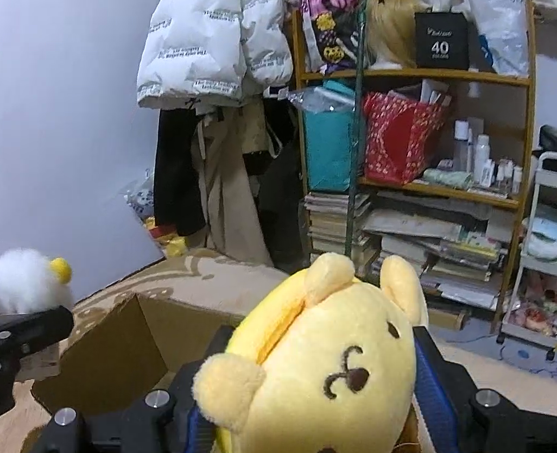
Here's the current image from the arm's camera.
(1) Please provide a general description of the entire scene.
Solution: The photo shows a cluttered indoor room in which a yellow plush toy is held between dark gripper fingers, close to an open cardboard box. Behind it are a beige patterned cloth surface, several hanging garments and a shelving unit filled with bags, bottles and stacked papers. A pale wall is visible on the left.
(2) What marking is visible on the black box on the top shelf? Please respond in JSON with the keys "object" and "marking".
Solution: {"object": "black box", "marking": "the number 40 in white"}
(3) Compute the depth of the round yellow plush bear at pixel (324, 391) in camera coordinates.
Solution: 0.077 meters.
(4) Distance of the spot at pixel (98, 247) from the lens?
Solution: 1.174 meters.
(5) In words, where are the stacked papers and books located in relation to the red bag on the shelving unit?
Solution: The stacked papers and books are on the shelves below the red bag.
